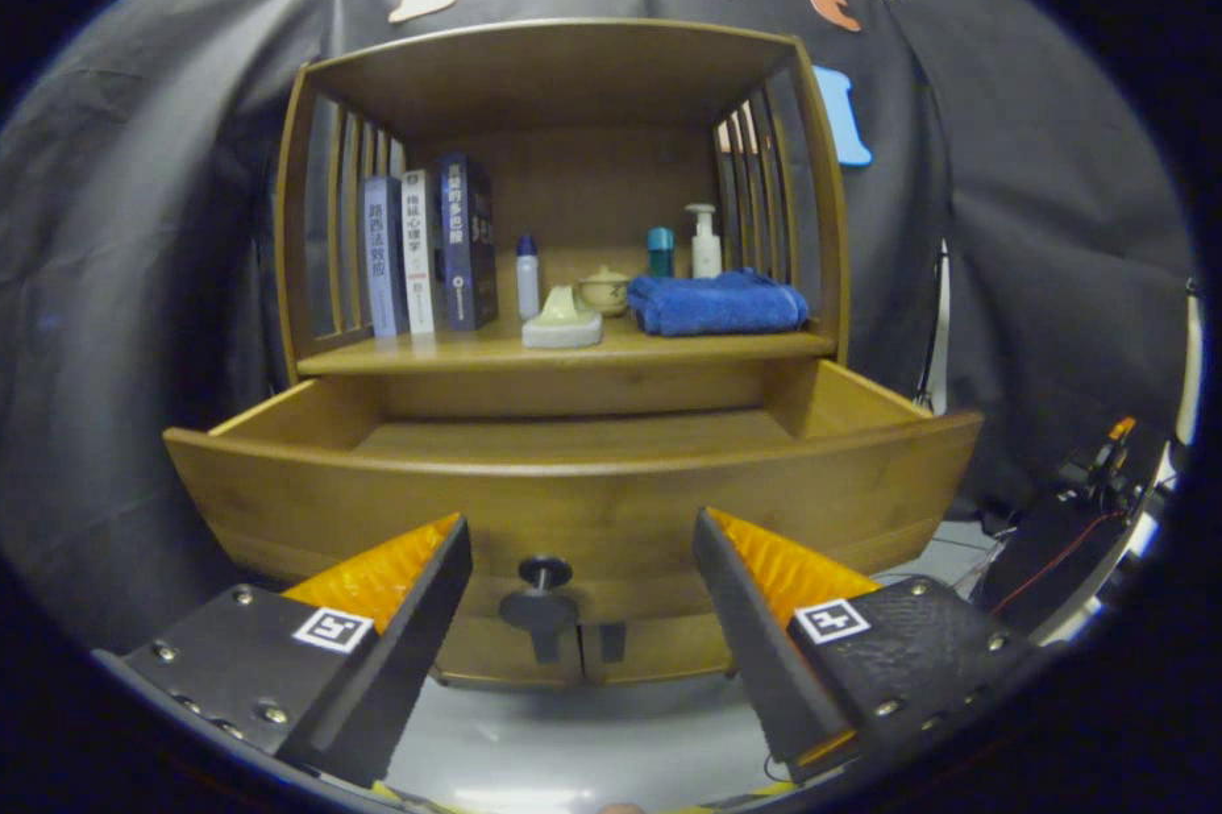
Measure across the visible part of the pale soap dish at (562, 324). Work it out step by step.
True size ~ 6.5 cm
Edge pixels: (532, 318), (602, 318)
Size in the image = 602 - 532 = 70 px
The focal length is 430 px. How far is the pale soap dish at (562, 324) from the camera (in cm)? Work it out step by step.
Depth = focal length * true size / size in the image = 430 * 6.5 / 70 = 39.9 cm
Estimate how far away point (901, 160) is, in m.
0.714
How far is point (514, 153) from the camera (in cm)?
64.4
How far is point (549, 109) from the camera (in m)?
0.550
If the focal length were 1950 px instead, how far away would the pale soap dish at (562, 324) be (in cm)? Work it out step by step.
Depth = focal length * true size / size in the image = 1950 * 6.5 / 70 = 181.1 cm
